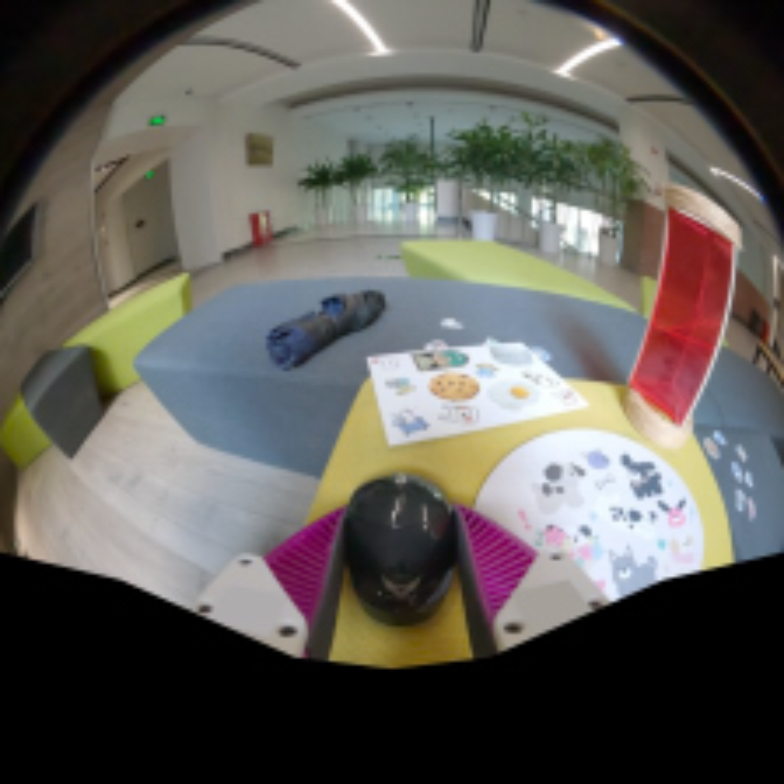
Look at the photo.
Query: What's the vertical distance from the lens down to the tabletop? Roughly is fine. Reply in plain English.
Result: The camera is at 18 cm.
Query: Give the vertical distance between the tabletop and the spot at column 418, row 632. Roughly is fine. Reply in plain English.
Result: Its height is 0 cm.
